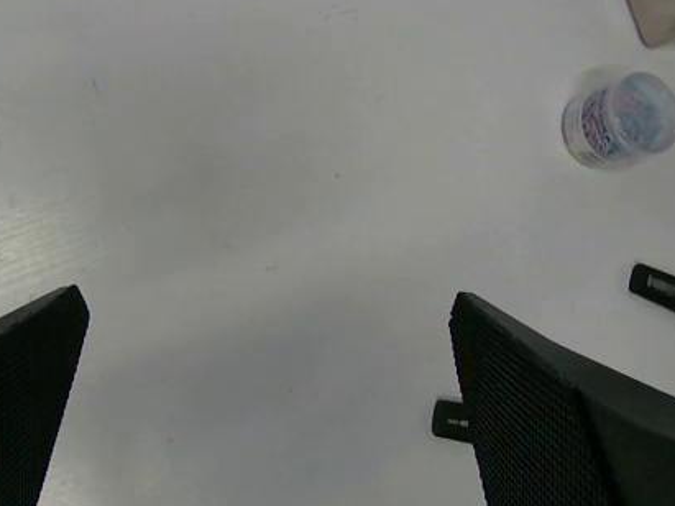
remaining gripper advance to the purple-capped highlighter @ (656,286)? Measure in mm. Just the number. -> 192
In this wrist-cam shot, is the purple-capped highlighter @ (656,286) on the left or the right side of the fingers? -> right
